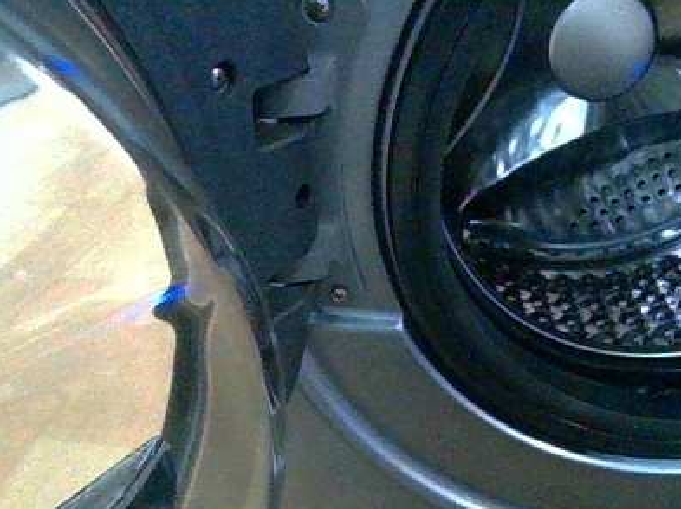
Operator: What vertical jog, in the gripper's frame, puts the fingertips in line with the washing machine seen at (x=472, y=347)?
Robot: down 14.9cm
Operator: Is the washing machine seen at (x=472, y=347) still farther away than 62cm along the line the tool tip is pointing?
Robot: no
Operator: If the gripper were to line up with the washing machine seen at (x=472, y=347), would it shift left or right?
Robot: right
